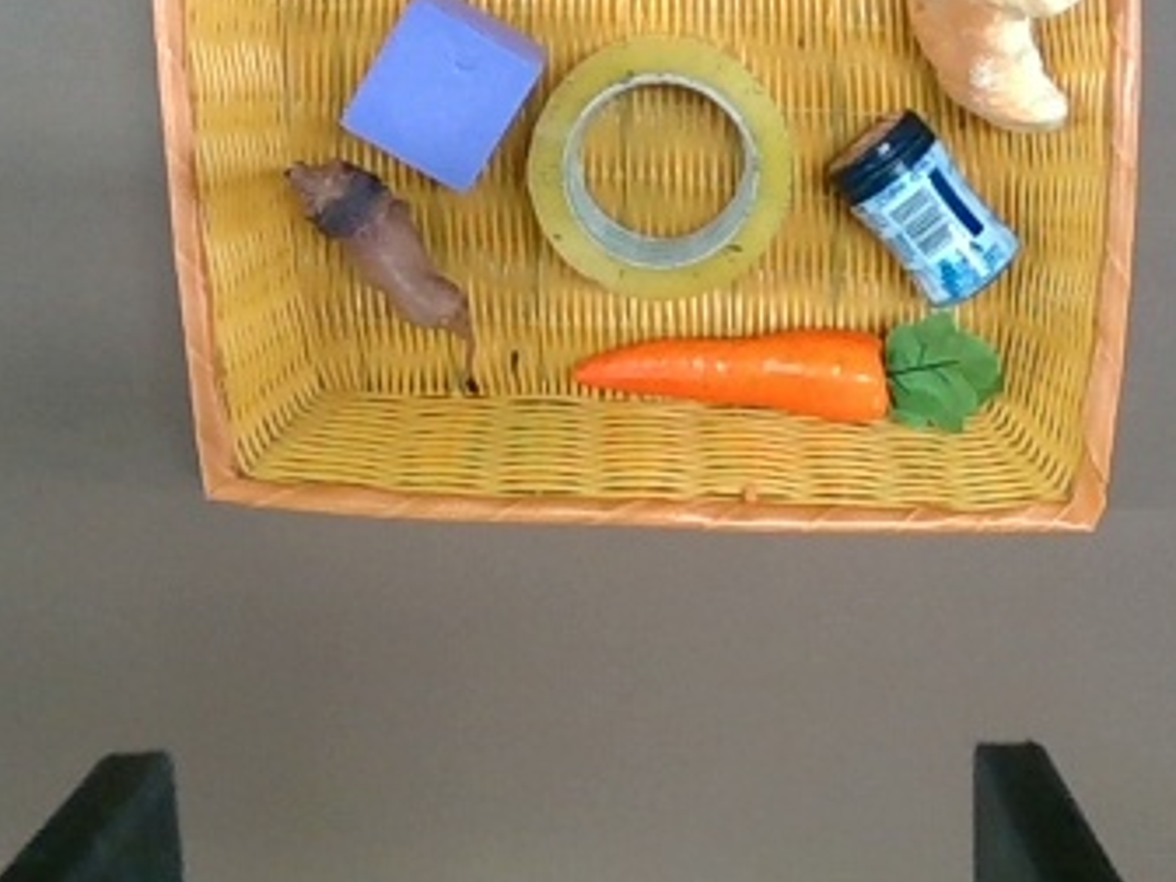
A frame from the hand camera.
Pushing it toward the image centre, which direction does the carrot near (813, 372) go: left or right?
Left
Would a robot be mistaken if it reported that the purple cube near (439, 96) appears left of the carrot in the camera image?
No
If you need the longer item, which of the purple cube near (439, 96) or the tape should you not choose?
The purple cube
With scissors working up from the picture's bottom, which of the purple cube near (439, 96) or the tape do they reach first?
The tape
To bring the tape into the middle of the view after focusing on the purple cube near (439, 96), should I tell the operator to pan right or left?
Right
